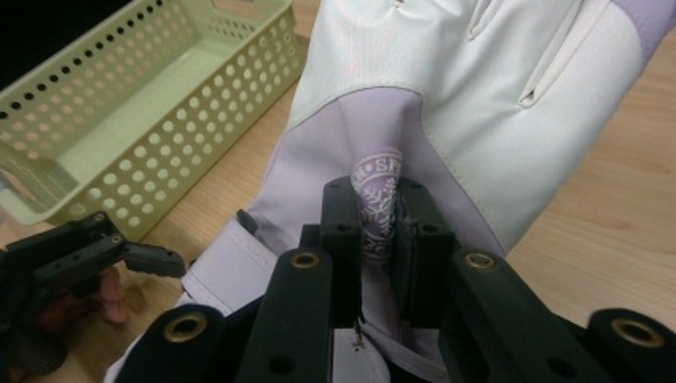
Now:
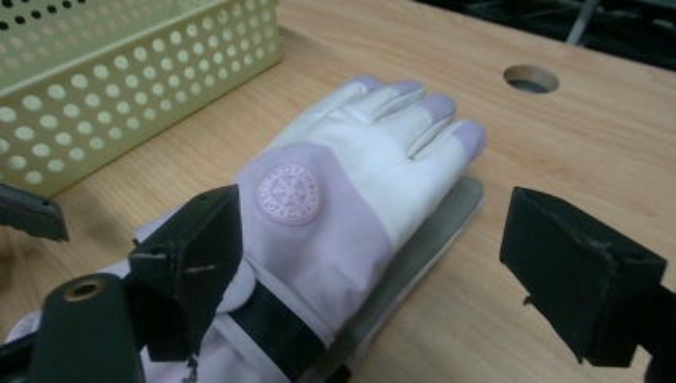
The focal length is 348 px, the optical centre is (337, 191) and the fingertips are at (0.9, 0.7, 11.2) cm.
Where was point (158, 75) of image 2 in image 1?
[209, 116]
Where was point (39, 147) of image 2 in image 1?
[134, 197]
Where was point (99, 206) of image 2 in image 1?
[187, 235]
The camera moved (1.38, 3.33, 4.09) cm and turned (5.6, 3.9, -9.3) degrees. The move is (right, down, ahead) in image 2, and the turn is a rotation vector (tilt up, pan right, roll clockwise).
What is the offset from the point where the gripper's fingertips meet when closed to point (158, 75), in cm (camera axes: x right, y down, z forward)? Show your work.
Same point in image 1: (209, 116)
Lens distortion: small
With the camera's turn undone = (209, 116) rotated by (-5.6, -3.9, 9.3) degrees = (196, 128)
Disparity in y = 128 - 75 = 53 px
Pixels from centre = 128 - 191 = -63 px
Depth = (focal length * move down - pixels from centre * move ahead) / disparity = (348 * 3.33 - (-63) * 4.09) / 53 = (1158.84 - (-257.67)) / 53 = 1416.51 / 53 = 26.7 cm
Right of the camera = (x - centre x) * depth / focal length = (158 - 337) * 26.7 / 348 = -13.7 cm
Down from the camera = (y - centre y) * depth / focal length = (75 - 191) * 26.7 / 348 = -8.9 cm
From the fingertips = (right, down, depth) - fingertips = (-13.7, -8.9, 26.7) - (0.9, 0.7, 11.2) = (-14.6, -9.6, 15.5) cm
Between the fingers? no
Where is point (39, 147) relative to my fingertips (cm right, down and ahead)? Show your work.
Same point in image 1: (134, 197)
Lens distortion: small
With the camera's turn undone = (134, 197) rotated by (-5.6, -3.9, 9.3) degrees = (100, 196)
Disparity in x = 100 - 39 = 61 px
Pixels from centre = 100 - 337 = -237 px
Depth = (focal length * move right - pixels from centre * move ahead) / disparity = (348 * 1.38 - (-237) * 4.09) / 61 = (480.24 - (-969.33)) / 61 = 1449.57 / 61 = 23.8 cm
Right of the camera ~ -20.6 cm
Down from the camera ~ -3.0 cm
From the fingertips = (right, down, depth) - fingertips = (-20.6, -3.0, 23.8) - (0.9, 0.7, 11.2) = (-21.5, -3.7, 12.6) cm
Between the fingers? no
